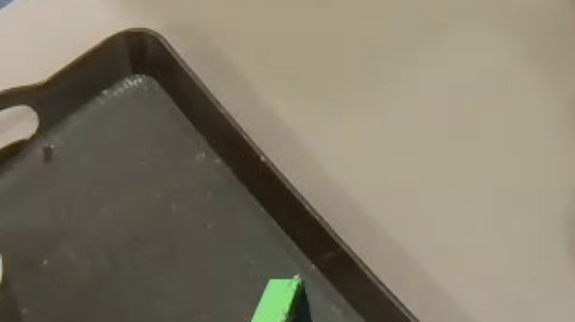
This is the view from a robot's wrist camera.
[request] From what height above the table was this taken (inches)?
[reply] It's 16.5 inches up.
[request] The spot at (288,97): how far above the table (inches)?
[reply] Its height is 0.0 inches.
